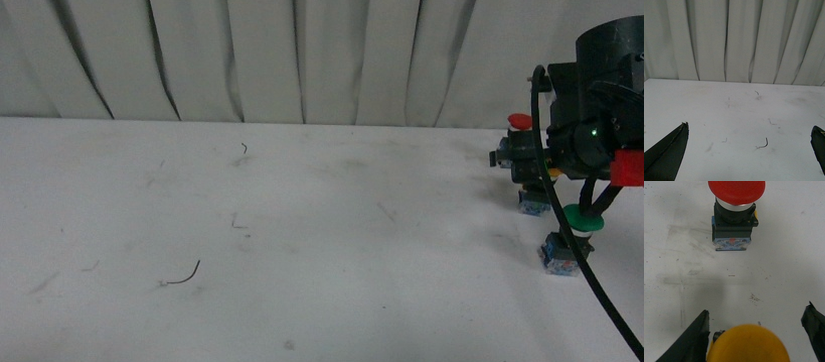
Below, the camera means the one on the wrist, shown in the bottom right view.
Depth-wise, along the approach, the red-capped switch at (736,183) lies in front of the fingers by 50 mm.
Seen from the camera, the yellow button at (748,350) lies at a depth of 73 mm.
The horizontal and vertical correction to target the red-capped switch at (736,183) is 8 mm to the left and 65 mm up.
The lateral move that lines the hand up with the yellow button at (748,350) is 2 mm to the left.
